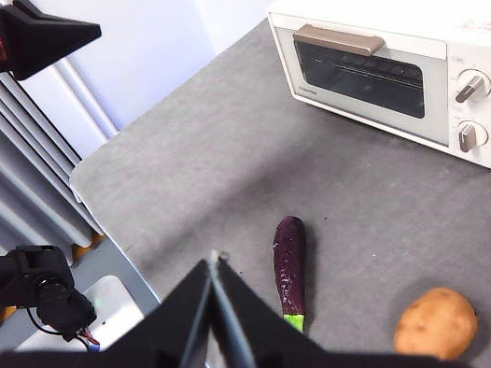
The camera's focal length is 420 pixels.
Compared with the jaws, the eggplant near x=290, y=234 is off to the right.
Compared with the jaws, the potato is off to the right.
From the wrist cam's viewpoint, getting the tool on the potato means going down.
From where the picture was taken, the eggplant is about 564 millimeters away.
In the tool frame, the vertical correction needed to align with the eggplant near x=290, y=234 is 191 millimeters down.
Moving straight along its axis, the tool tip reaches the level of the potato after 216 millimeters.
